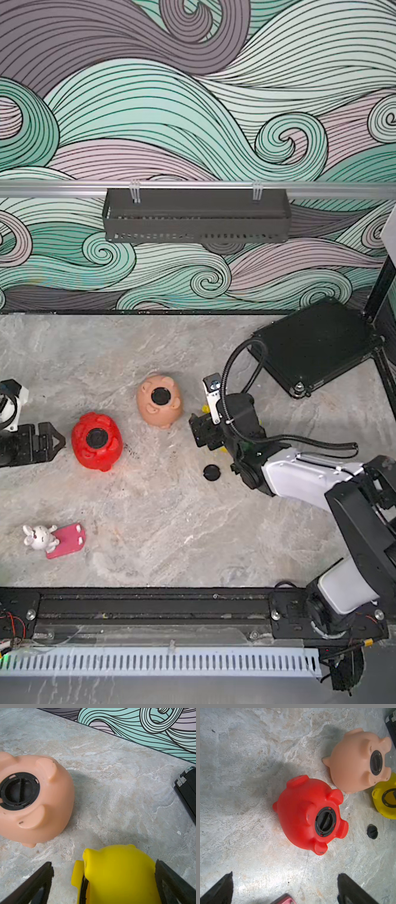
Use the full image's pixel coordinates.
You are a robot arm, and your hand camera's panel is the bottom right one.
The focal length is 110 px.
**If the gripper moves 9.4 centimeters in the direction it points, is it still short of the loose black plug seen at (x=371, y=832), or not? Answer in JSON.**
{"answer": true}

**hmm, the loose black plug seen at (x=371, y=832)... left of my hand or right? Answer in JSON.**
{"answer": "right"}

